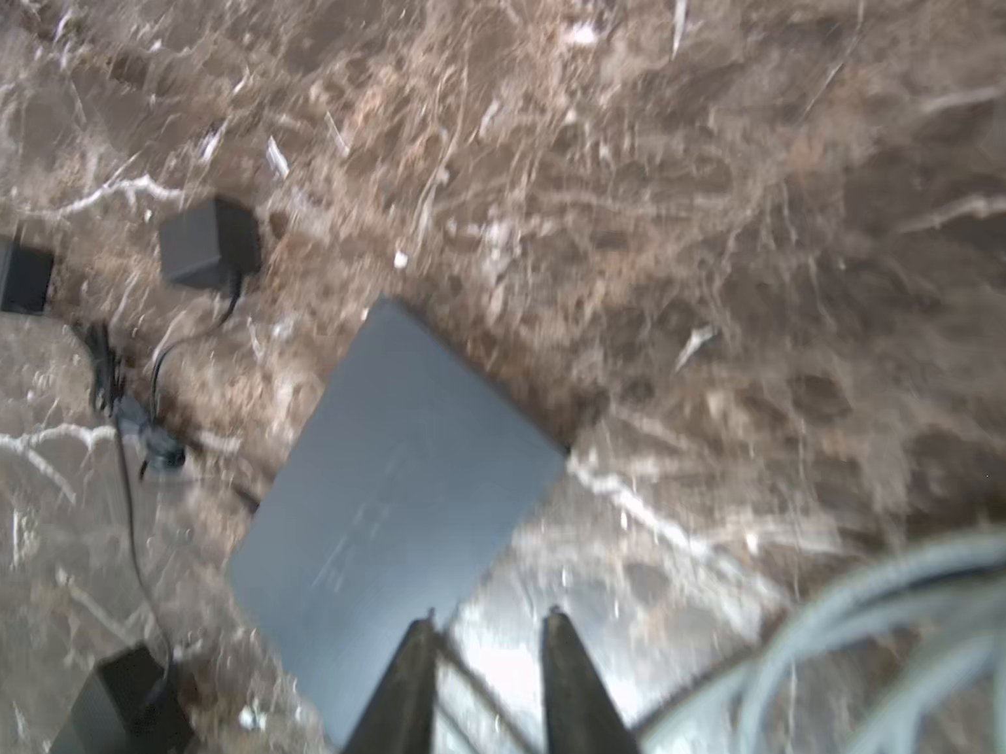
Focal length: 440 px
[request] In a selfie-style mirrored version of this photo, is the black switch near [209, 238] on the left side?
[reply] no
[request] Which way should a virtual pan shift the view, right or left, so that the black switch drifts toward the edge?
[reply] right
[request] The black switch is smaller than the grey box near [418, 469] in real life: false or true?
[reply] true
